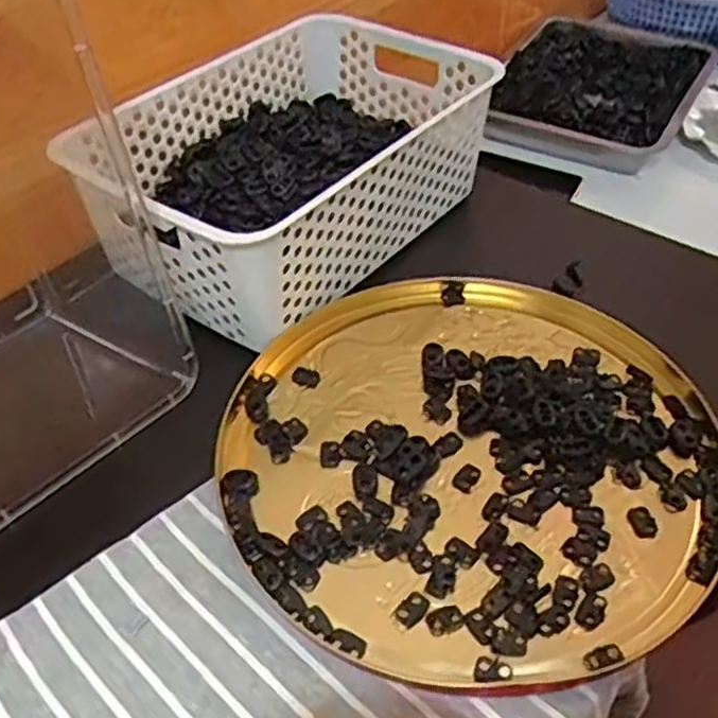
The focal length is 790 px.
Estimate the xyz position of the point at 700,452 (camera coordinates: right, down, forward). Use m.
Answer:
(0.205, 0.056, 0.475)

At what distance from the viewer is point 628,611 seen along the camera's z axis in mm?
405

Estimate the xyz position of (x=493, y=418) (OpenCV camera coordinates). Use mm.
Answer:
(84, 37, 491)

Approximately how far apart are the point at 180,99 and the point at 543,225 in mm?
337

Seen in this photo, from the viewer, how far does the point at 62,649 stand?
1.311 feet

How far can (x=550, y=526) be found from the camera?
0.442m

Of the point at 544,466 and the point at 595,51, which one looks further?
the point at 595,51

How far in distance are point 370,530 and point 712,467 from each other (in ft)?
0.681

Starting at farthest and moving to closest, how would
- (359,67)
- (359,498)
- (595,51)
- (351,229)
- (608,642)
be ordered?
(595,51) → (359,67) → (351,229) → (359,498) → (608,642)

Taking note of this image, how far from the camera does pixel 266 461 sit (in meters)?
0.479

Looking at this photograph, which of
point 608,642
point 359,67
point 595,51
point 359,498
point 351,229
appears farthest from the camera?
point 595,51

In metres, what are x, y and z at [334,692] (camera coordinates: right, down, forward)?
(-0.012, 0.160, 0.380)

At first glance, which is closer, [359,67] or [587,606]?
[587,606]

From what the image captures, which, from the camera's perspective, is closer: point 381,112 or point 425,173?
point 425,173

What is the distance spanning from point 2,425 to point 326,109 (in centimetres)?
38.7

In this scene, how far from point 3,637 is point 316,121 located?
0.476 metres

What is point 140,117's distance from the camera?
1.988ft

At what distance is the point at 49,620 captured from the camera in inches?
16.13

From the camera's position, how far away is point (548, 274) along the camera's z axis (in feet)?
2.497

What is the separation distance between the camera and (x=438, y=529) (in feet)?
1.451

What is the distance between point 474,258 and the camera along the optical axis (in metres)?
0.770

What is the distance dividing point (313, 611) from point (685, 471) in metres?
0.234

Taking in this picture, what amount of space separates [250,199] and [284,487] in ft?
0.829
